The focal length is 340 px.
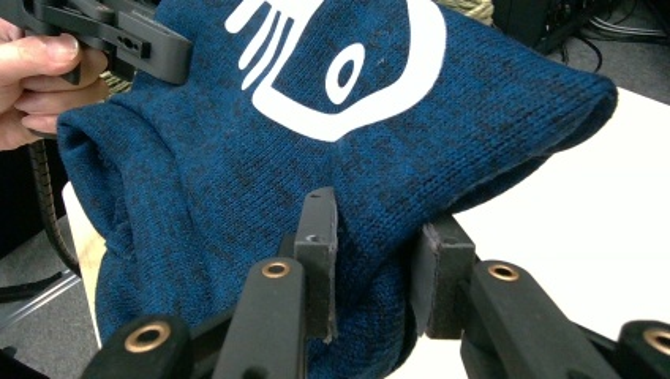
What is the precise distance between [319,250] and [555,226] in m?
0.316

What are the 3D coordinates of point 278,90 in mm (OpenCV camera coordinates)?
(-20, -36, 126)

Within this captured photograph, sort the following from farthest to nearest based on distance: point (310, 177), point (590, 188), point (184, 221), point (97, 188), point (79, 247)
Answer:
1. point (79, 247)
2. point (590, 188)
3. point (97, 188)
4. point (184, 221)
5. point (310, 177)

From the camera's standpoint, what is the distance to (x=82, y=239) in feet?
1.375

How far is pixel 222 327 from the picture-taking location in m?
0.063

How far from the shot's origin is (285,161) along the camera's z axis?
4.36 inches

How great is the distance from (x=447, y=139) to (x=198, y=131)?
0.120m

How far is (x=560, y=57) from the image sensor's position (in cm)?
140.6

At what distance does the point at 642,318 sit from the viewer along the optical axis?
256 millimetres

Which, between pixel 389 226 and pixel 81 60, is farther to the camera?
pixel 81 60

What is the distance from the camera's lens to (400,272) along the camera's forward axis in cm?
8.6

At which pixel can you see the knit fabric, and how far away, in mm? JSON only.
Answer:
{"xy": [316, 158], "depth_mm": 102}

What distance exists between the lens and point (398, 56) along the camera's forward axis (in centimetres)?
9.1

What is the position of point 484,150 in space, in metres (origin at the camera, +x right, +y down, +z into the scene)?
(0.032, -0.008, 0.072)

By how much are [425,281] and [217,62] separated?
149 mm

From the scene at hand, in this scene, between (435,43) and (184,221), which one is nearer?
(435,43)

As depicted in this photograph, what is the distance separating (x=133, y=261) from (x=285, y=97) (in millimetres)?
91

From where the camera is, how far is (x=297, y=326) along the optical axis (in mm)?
51
